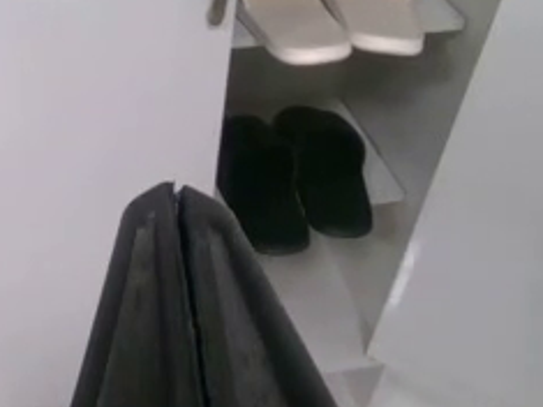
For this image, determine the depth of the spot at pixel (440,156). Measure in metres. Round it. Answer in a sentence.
The z-distance from the camera to the spot at pixel (440,156) is 0.75 m.
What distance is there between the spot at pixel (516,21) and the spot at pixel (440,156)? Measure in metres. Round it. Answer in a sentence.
The spot at pixel (516,21) and the spot at pixel (440,156) are 0.15 m apart.
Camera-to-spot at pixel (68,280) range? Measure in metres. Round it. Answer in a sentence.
Measured from the camera, the spot at pixel (68,280) is 0.69 m away.
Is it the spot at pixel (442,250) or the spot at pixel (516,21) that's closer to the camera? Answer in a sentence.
The nearer to the camera, of the spot at pixel (442,250) and the spot at pixel (516,21), is the spot at pixel (516,21).
